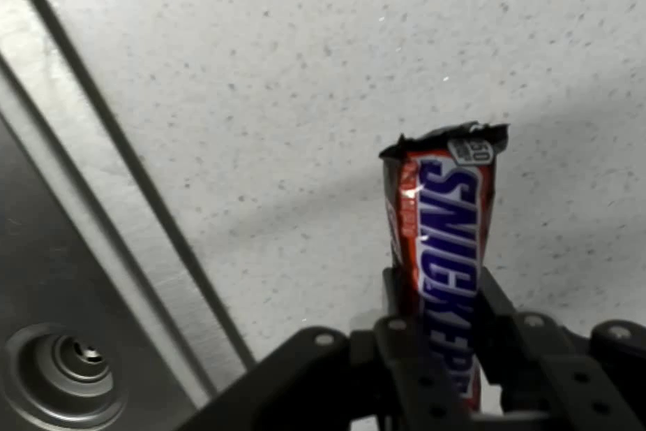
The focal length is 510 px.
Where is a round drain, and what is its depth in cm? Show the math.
Position in the image: (58, 385)
Opposite edges: (4, 345), (114, 418)
Size in pixels = sqrt((114 - 4)^2 + (418 - 345)^2) = 132 px
Actual size: about 11.5 cm
Distance from the camera = focal length * actual size / size in pixels = 510 * 11.5 / 132 = 44.4 cm
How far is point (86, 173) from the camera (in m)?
0.252
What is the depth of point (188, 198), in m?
0.258
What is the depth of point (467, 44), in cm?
23.1
